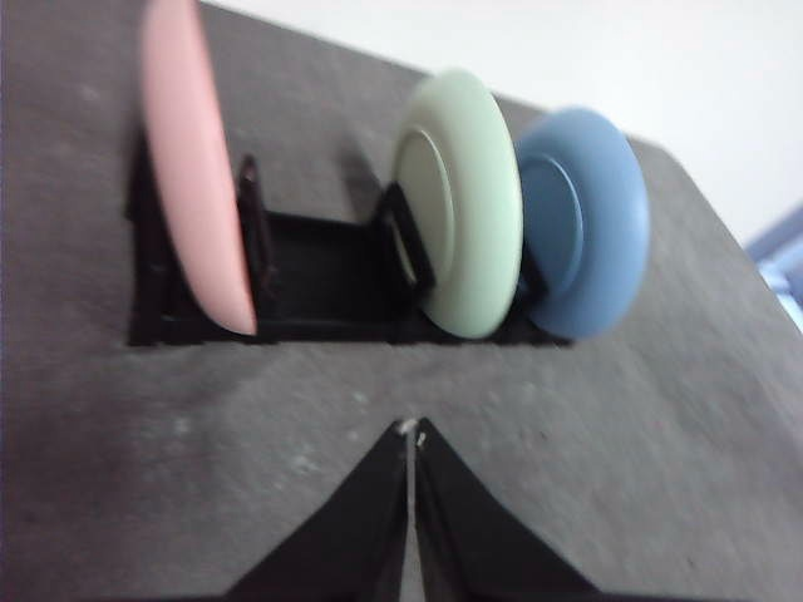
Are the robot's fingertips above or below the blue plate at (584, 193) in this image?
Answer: below
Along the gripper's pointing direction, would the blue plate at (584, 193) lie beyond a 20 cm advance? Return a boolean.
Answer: true
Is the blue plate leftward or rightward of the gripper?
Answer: right
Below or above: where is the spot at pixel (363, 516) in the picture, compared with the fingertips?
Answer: below
